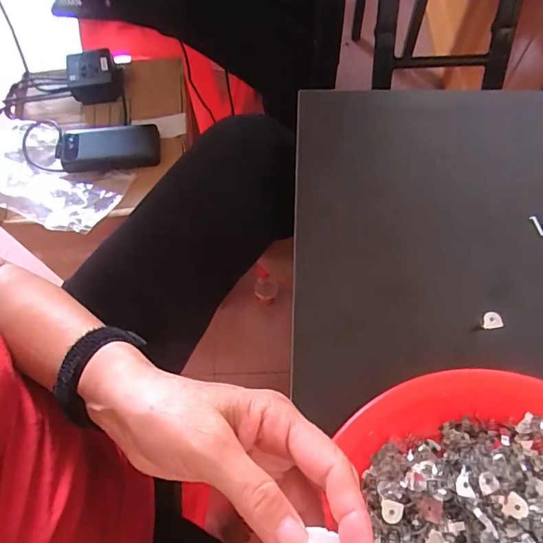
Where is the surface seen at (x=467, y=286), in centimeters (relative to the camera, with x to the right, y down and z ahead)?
(14.7, 1.1, 32.3)

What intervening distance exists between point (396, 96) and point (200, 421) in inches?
13.18

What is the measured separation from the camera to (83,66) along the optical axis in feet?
2.31

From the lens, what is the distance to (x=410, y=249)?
1.101 ft

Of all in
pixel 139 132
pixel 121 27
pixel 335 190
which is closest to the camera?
pixel 335 190

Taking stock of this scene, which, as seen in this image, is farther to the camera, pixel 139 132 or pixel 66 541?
pixel 139 132

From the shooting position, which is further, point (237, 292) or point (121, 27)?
point (237, 292)

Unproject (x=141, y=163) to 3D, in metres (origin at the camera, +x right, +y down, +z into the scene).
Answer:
(-0.207, -0.172, 0.691)

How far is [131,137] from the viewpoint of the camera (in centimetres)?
68.4

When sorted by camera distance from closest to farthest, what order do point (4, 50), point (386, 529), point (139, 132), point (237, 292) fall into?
point (386, 529), point (139, 132), point (237, 292), point (4, 50)

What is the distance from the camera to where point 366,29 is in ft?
4.22

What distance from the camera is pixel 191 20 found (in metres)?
0.90

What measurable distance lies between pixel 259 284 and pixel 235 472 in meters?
0.83

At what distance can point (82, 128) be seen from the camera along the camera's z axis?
0.71m

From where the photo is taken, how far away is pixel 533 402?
0.872 feet

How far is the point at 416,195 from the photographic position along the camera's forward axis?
1.145 feet

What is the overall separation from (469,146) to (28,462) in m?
0.40

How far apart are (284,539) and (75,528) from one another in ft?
0.62

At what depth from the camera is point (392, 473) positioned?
25.8 cm

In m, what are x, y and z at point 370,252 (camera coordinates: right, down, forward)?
(0.077, -0.015, 0.338)

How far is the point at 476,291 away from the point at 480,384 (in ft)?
0.26

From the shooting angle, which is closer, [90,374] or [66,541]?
[90,374]

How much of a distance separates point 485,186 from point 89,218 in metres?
0.53
